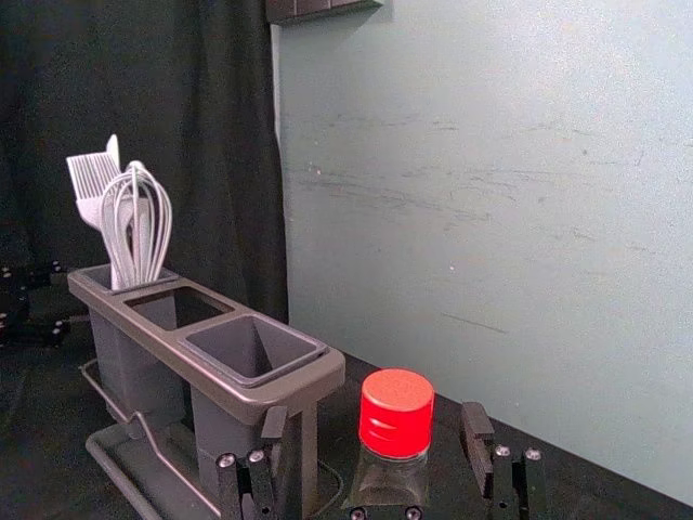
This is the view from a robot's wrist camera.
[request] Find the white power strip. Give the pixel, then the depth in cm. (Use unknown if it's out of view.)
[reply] unknown
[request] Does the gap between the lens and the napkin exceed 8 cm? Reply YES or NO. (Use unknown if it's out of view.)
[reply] unknown
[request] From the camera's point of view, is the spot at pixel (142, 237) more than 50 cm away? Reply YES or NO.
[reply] NO.
